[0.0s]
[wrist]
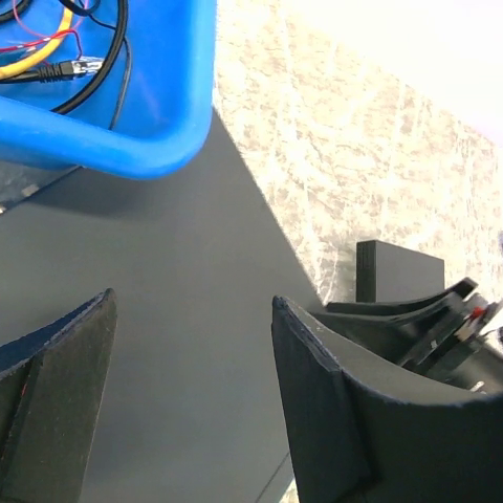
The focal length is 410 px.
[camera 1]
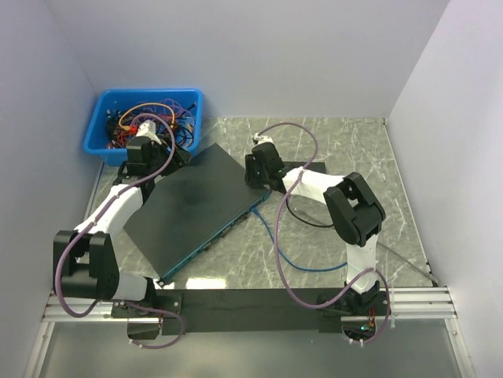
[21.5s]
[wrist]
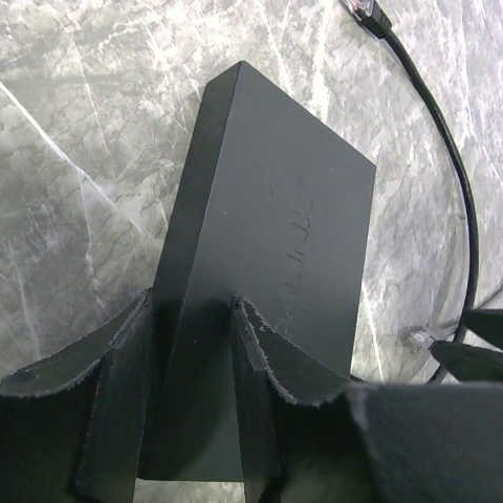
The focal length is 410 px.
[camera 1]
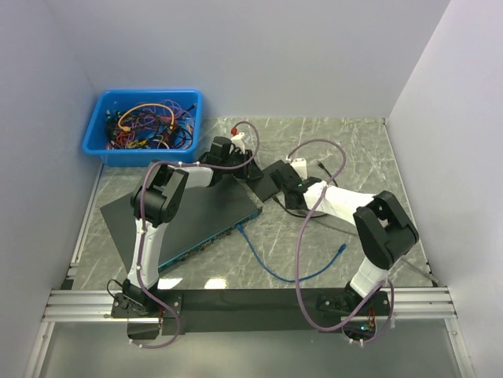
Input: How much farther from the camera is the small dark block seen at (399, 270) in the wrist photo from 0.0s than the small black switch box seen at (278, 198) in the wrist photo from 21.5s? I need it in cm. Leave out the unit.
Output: 30.6
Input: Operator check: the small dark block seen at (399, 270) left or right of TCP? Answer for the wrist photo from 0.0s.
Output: right
